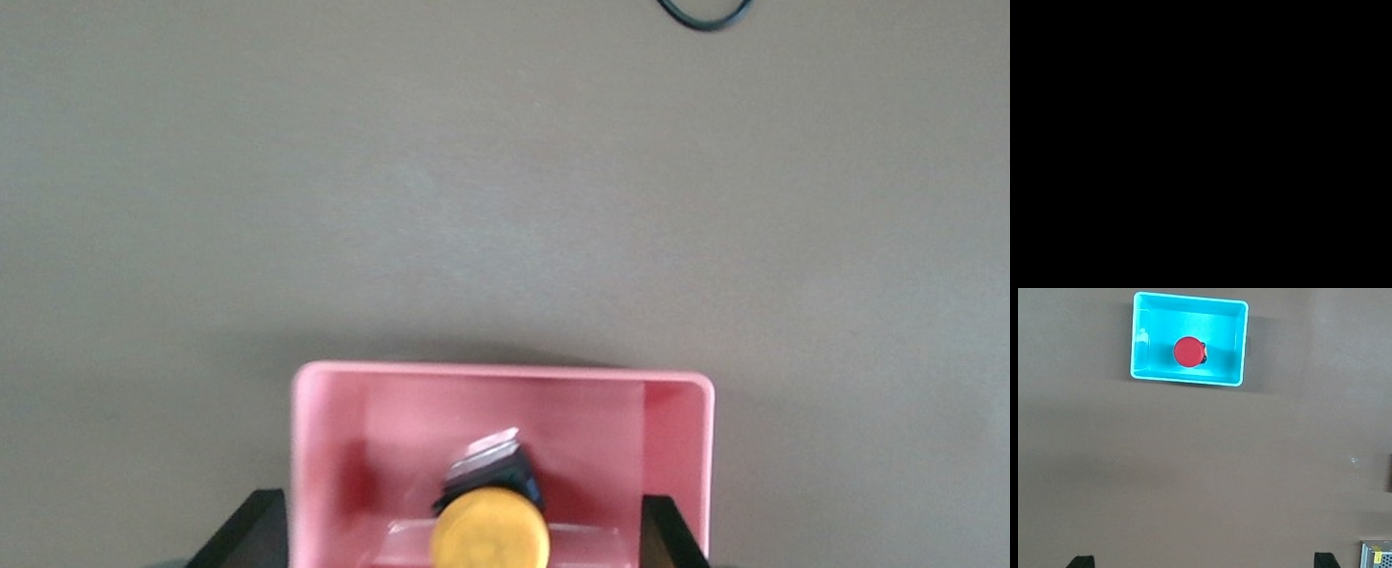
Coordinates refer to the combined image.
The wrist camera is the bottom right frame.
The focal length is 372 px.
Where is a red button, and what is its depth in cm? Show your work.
Position in the image: (1190, 350)
Edge pixels: (1173, 352), (1205, 352)
Span in the image = 1205 - 1173 = 32 px
Physical span ≈ 4.1 cm
Distance = focal length * physical span / span in the image = 372 * 4.1 / 32 = 47.7 cm
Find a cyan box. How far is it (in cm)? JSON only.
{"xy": [1232, 343], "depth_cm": 54.3}
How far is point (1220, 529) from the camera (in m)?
0.581
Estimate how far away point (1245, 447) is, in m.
0.565
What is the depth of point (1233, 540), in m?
0.585
